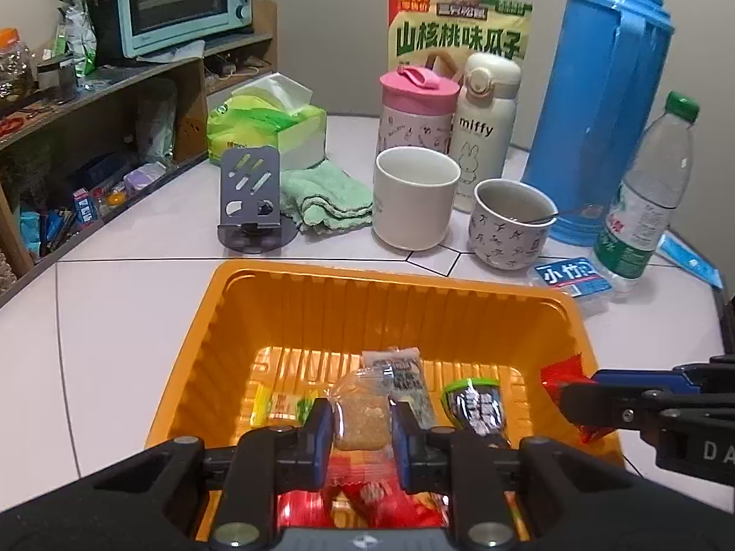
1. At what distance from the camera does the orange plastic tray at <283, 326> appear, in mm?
The camera is 334 mm from the orange plastic tray at <283, 326>.
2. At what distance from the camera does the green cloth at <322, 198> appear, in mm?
The camera is 442 mm from the green cloth at <322, 198>.
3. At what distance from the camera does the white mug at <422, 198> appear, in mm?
The camera is 390 mm from the white mug at <422, 198>.
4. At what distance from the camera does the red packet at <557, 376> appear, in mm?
The camera is 194 mm from the red packet at <557, 376>.
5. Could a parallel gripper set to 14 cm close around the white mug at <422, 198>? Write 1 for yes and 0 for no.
1
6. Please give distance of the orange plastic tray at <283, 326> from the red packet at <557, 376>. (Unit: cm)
Around 21.1 cm.
